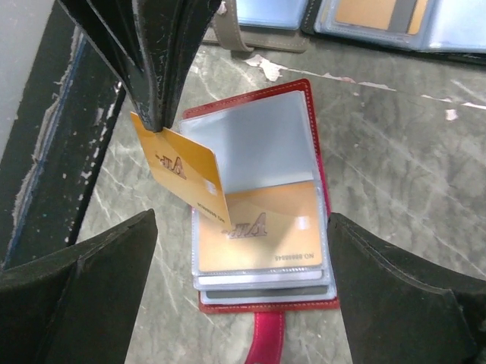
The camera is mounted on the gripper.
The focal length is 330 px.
Can you see if the tan-orange credit card near <271, 240> is left of the fingertips? True or false?
=> false
How far away from the viewer does the tan-orange credit card near <271, 240> sit? Answer in a sentence.
=> Along the camera's viewing axis, the tan-orange credit card near <271, 240> is 21.7 centimetres out.
